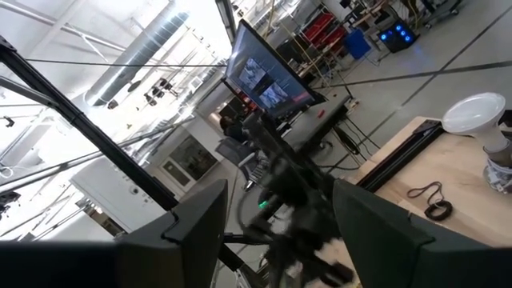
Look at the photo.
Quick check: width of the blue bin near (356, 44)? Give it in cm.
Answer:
approximately 38.3 centimeters
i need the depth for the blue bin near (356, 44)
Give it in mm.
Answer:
approximately 5032 millimeters
